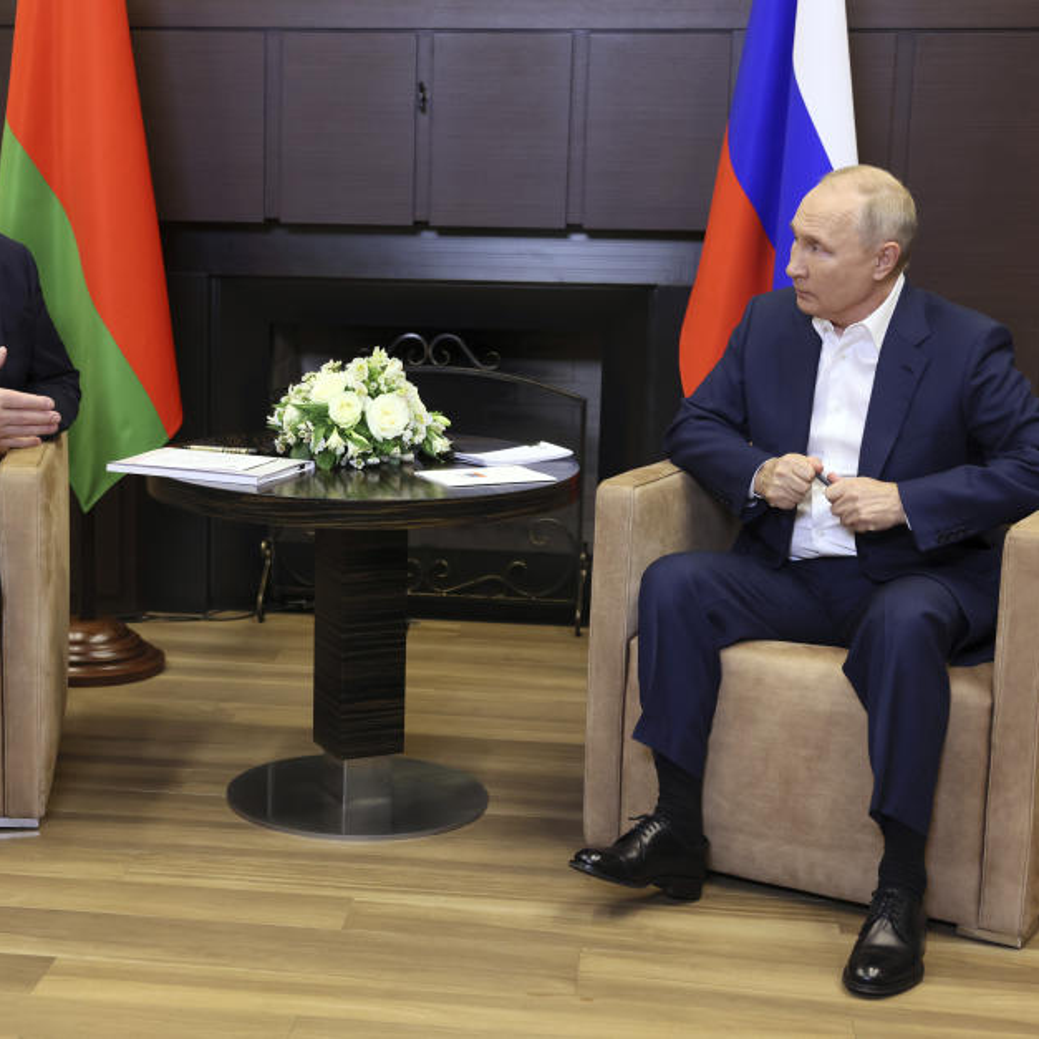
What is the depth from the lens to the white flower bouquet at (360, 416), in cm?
295.1
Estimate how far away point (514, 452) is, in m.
3.164
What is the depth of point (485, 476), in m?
2.891
